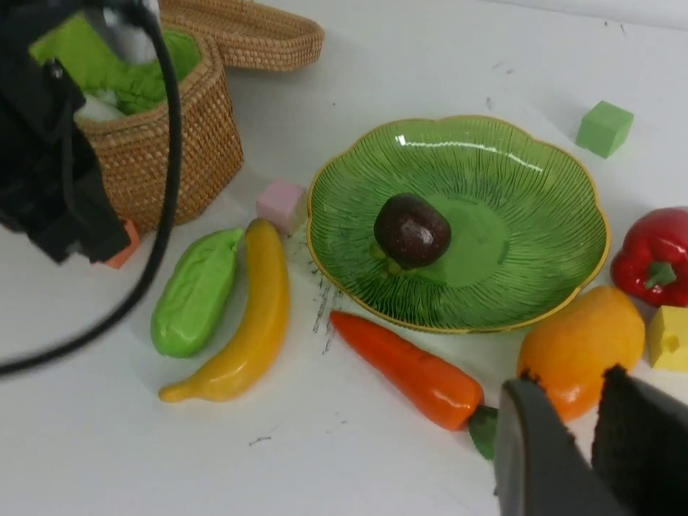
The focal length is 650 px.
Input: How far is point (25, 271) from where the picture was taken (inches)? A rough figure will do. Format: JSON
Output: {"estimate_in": 23}
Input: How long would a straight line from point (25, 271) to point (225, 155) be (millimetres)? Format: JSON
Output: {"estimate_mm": 213}
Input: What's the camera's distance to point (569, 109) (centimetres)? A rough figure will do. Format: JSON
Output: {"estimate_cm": 68}
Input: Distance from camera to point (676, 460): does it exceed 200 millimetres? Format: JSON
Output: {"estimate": false}
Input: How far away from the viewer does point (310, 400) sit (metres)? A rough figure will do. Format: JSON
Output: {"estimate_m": 0.49}
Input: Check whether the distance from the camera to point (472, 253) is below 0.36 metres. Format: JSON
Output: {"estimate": false}
